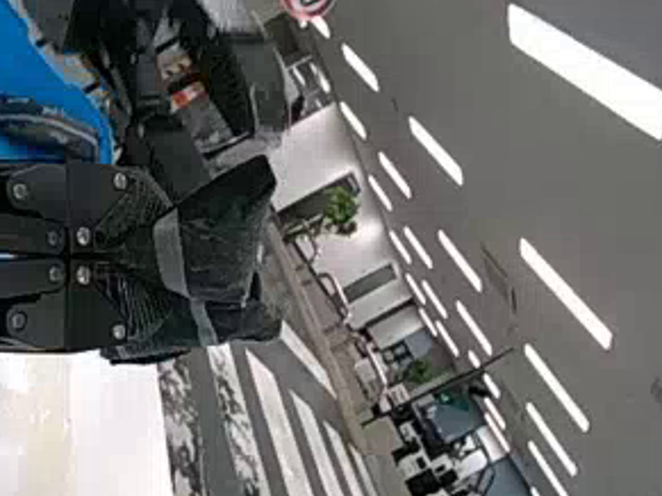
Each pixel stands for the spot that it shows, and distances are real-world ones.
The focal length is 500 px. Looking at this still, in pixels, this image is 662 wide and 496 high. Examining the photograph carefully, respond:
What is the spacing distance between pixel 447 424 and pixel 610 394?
16.569 ft

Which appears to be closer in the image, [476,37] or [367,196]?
[476,37]

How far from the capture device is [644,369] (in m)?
3.872

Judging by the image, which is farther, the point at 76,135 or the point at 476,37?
the point at 476,37

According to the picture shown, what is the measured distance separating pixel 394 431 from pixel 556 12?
5606 millimetres

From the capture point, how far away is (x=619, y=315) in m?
3.803

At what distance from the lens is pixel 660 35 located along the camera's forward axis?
224.7 centimetres

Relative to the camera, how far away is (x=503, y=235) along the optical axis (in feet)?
17.337

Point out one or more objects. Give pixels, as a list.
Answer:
- folded packet [214, 237]

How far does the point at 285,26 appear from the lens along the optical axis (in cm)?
799.5

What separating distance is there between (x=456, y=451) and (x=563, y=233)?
22.323ft

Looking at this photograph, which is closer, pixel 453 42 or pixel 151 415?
pixel 151 415

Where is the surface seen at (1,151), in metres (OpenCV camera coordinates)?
(-0.399, -0.117, 0.598)

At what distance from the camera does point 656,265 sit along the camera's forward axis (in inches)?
121.10

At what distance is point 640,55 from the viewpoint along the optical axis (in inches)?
95.11

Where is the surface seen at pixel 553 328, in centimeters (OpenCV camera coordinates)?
(241.7, 87.8, 530.8)

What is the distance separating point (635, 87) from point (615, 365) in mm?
2838

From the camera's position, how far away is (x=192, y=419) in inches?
97.28
